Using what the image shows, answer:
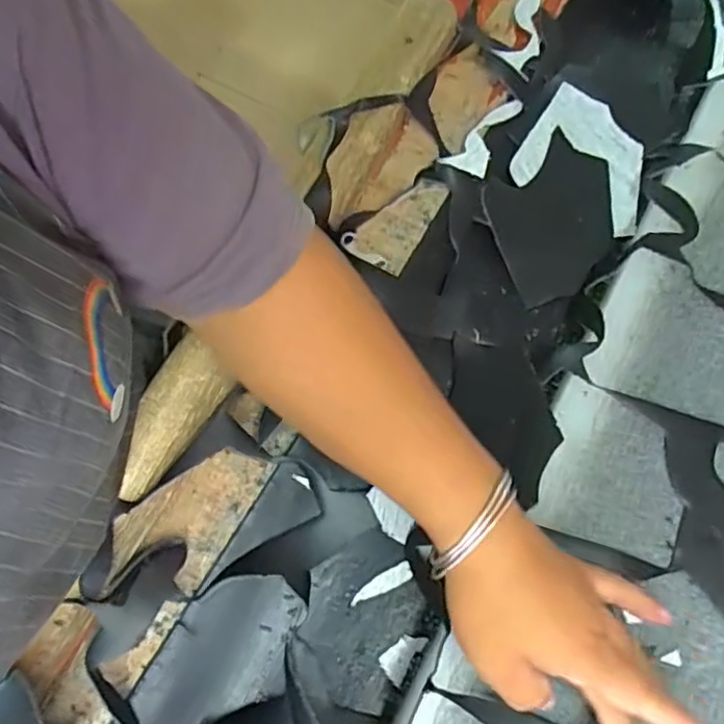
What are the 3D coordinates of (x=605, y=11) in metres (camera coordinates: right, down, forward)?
(0.211, -0.303, 0.550)

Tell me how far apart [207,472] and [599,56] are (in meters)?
0.462

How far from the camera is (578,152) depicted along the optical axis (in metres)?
0.509

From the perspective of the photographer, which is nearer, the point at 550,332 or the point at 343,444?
the point at 343,444

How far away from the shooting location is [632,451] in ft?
1.342

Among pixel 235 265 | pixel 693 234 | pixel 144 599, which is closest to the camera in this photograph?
pixel 235 265

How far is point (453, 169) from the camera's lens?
48.3 cm

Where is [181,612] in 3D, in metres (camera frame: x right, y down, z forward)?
(-0.112, 0.155, 0.395)

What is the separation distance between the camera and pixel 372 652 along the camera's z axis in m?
0.404

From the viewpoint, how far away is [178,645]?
385mm

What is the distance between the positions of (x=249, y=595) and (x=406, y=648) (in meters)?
0.105

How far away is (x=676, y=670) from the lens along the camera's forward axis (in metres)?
0.366

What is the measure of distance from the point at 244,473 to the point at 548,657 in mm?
214

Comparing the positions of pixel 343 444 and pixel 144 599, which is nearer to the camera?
pixel 343 444

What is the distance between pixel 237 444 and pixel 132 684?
0.513 ft

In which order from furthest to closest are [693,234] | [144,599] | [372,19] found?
[372,19] → [693,234] → [144,599]

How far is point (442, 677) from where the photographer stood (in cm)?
36.0

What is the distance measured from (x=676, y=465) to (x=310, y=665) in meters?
0.265

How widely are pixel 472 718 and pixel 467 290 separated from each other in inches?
11.11

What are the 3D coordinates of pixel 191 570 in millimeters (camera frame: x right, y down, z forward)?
(-108, 133, 404)

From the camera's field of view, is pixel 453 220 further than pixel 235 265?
Yes

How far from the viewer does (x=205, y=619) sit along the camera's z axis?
15.39 inches

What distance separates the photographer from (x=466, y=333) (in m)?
0.467
